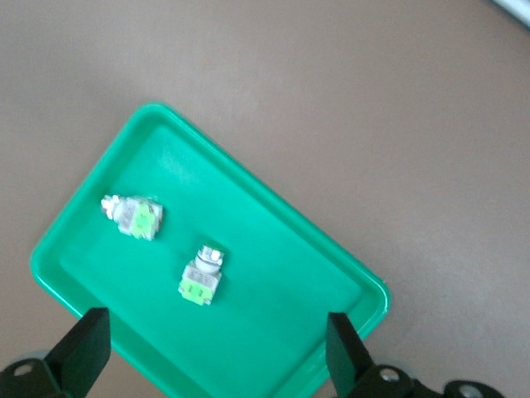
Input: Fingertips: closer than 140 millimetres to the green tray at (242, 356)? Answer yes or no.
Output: no
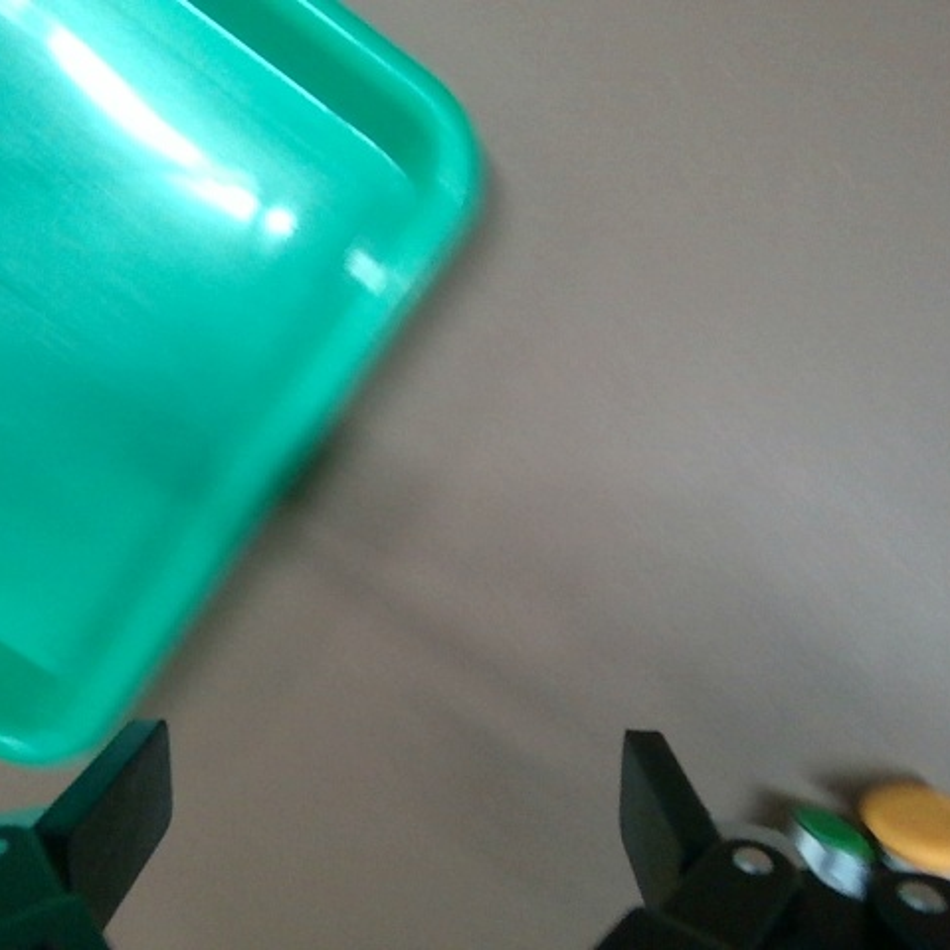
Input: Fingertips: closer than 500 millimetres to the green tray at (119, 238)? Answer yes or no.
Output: yes
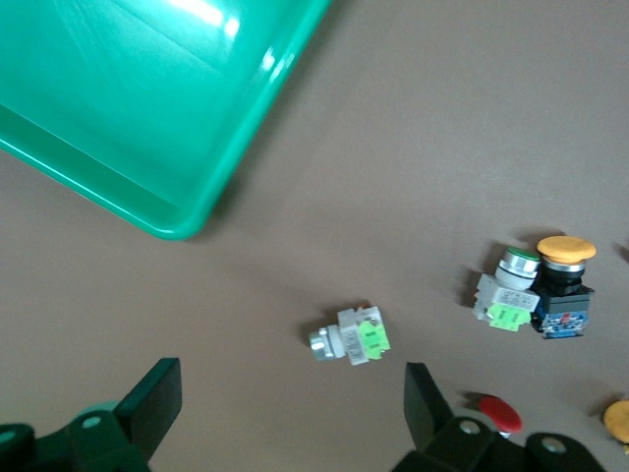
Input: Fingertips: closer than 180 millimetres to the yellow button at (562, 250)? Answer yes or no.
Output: no
